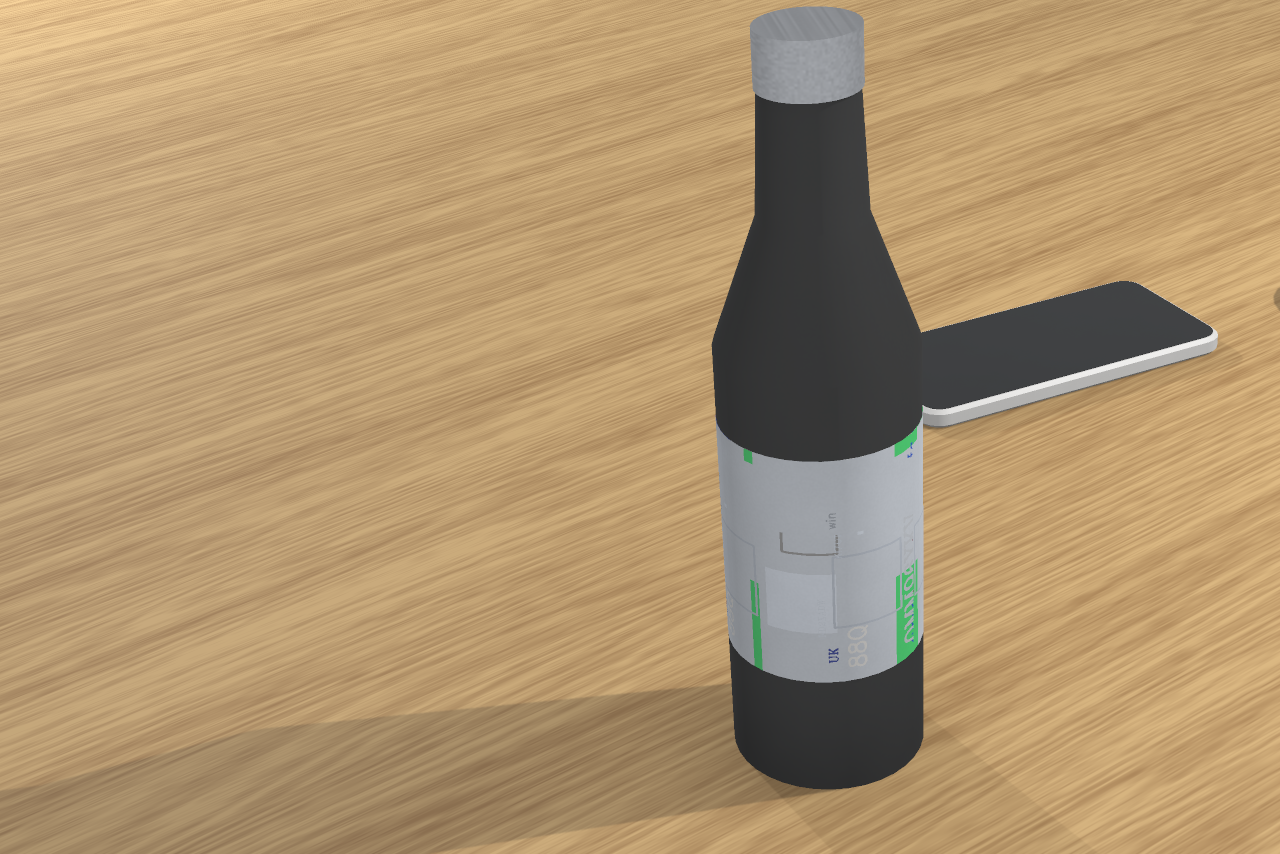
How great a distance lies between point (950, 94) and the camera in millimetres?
1155

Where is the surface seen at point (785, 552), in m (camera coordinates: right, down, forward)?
(0.042, 0.036, 0.578)

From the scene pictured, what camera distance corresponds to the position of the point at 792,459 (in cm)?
56.2

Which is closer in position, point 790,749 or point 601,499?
point 790,749

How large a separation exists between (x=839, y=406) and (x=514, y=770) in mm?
169

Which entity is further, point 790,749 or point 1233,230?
point 1233,230

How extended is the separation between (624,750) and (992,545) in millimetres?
171

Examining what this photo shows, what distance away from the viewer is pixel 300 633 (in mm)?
711

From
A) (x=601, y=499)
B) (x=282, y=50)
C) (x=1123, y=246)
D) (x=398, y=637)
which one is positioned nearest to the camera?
(x=398, y=637)

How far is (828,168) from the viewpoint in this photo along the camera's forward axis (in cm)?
53.6

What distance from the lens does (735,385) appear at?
0.56 meters

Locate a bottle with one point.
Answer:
[819, 433]

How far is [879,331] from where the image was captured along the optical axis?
1.811 feet

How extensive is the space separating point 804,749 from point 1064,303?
13.46 inches

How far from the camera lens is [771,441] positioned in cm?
56.2

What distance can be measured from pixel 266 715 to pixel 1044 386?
0.34 metres

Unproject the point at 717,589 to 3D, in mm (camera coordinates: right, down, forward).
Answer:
(28, 58, 717)

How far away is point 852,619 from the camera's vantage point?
0.59 meters
